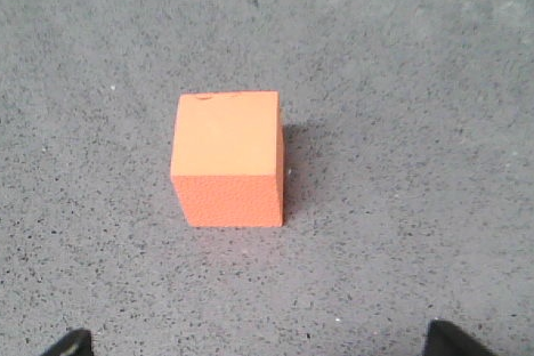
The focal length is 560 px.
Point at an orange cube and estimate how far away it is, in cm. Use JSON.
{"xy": [227, 164], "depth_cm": 31.1}
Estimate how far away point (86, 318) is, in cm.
33.7
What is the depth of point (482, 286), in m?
0.325
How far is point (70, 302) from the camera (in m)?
0.343
